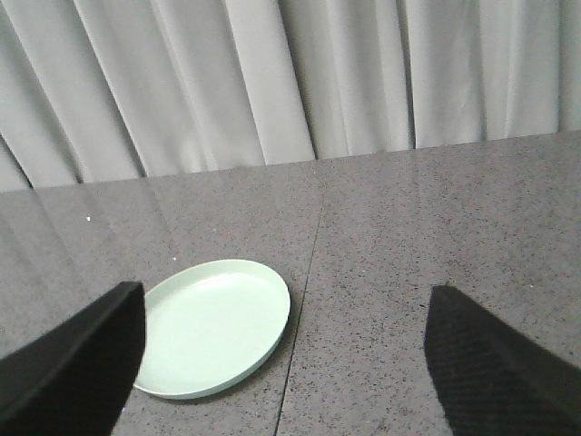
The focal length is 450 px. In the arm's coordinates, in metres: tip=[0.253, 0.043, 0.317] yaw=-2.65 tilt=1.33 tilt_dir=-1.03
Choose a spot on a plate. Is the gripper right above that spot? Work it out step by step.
Plate: at (219, 313)
Where the gripper would land: below the picture
Error right in the picture ≈ -0.127 m
Error up in the picture ≈ 0.251 m
Picture right, in the arm's axes = (cos(yaw), sin(yaw)) = (cos(-2.65), sin(-2.65)) = (-0.882, -0.472)
Picture up, in the arm's axes = (-sin(yaw), cos(yaw)) = (0.472, -0.882)
Move = error right · picture right + error up · picture up = -0.127 · (-0.882, -0.472) + 0.251 · (0.472, -0.882) = (0.230, -0.161) m
Goal = tip + move = (0.253, 0.043) + (0.230, -0.161) = (0.483, -0.118) m
Length of the move = √(0.230² + (-0.161)²) = 0.281 m
Lined up (within 0.02 m)? 0.281 ≥ 0.02, so no
